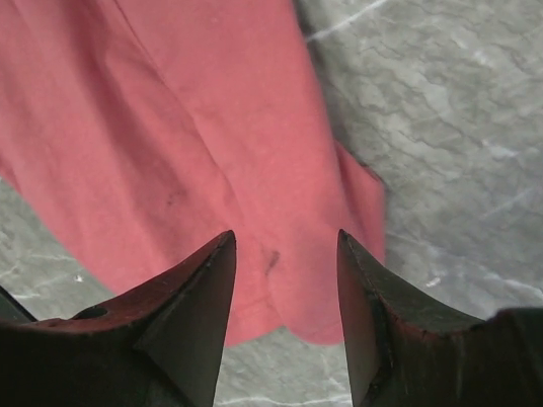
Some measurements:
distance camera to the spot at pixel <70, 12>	23.8 cm
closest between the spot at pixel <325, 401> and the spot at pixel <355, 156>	the spot at pixel <355, 156>
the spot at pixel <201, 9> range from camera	21.5 cm
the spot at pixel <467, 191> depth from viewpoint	20.7 cm
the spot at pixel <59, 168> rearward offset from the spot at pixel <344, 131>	6.6 cm
